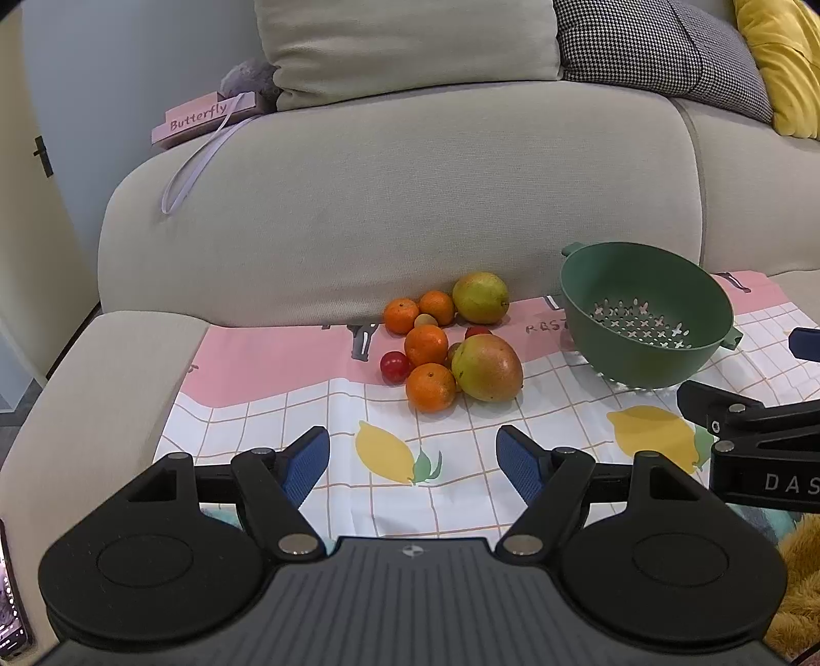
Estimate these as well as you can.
A grasp on the pear near (488, 371) requires a jaw opening of about 6.2 centimetres.
The cushion near (331, 49) and the pear near (488, 371) are 42.9 centimetres apart.
The estimated depth of the pear near (488, 371) from the camera is 32.1 centimetres.
